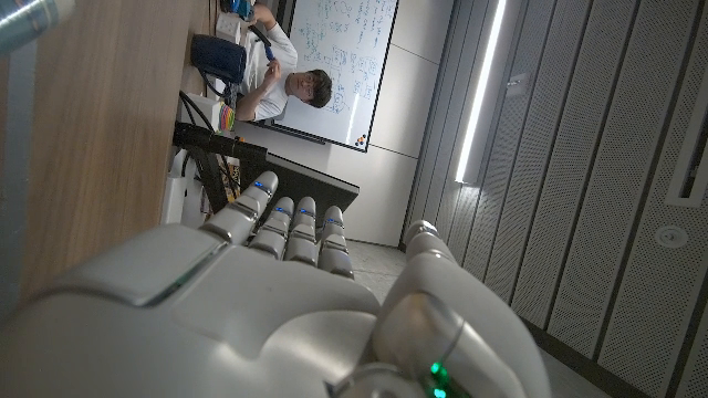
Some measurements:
I'm trying to figure out if point (633, 112) or point (467, 248) is closer to the camera. Which?

point (633, 112)

I'm trying to figure out if point (632, 285) or point (115, 190) is closer to the camera. Which?

point (115, 190)

I'm trying to figure out if point (586, 144) or point (332, 353) is closer to the camera. Which?

point (332, 353)

Could you tell me how far apart point (632, 285) and point (115, 190) really are in cm?

159.8

How far is point (90, 35) from me, looking through this camera in cm?

21.8

Report the point-to-point distance between point (633, 112) and point (586, 144). Give it in cm.

18.2

